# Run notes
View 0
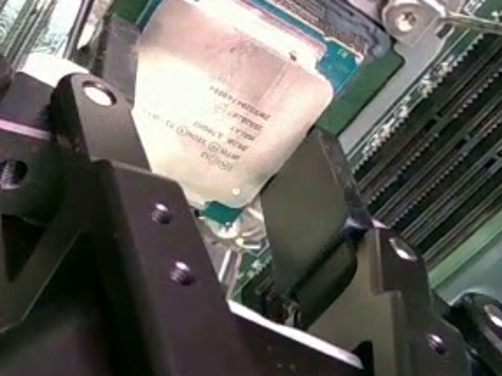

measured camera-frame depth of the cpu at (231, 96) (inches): 6.0
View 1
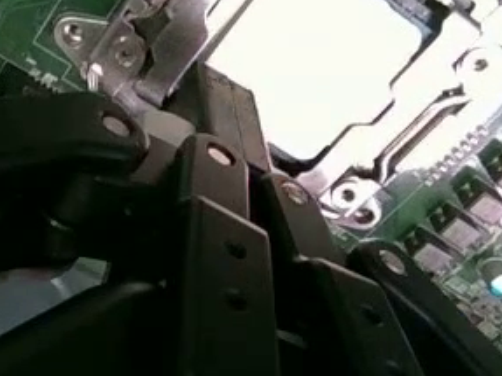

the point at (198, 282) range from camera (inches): 3.4
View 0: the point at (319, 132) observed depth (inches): 6.2
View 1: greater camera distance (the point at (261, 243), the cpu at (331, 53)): cpu at (331, 53)
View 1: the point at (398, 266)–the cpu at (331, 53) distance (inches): 2.3
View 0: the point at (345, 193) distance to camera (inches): 5.5
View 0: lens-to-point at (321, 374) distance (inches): 3.6
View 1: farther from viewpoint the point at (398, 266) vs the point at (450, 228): point at (450, 228)
